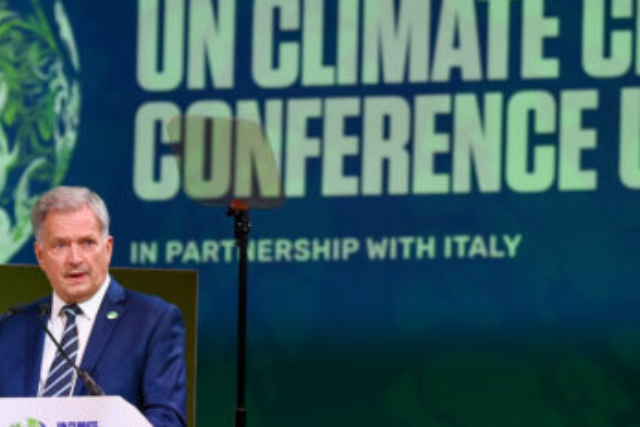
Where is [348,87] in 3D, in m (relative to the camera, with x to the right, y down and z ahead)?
(0.10, -0.45, 14.92)

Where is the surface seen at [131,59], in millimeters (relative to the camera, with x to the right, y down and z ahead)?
(-700, -570, 15405)

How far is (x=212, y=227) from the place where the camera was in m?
15.1

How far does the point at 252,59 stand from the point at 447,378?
4.80 feet

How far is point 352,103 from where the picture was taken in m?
14.9

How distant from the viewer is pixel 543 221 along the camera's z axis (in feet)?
47.2

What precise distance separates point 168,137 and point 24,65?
781 mm

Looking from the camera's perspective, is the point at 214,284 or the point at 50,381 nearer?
the point at 50,381

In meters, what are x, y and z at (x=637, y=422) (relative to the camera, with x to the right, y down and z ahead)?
(1.07, 0.71, 14.06)

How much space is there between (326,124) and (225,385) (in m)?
1.01

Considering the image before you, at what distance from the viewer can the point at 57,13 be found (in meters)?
15.6

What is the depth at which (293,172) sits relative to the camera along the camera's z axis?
14.9 meters

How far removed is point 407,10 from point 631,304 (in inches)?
57.6

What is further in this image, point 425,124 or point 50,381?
point 425,124

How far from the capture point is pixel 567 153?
47.2 feet

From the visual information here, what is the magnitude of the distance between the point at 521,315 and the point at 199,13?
71.4 inches

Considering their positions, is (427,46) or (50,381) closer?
(50,381)

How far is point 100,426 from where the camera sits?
639cm

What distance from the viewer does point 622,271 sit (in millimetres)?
14206

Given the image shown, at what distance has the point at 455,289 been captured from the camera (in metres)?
14.5

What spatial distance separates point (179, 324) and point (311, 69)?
280 inches
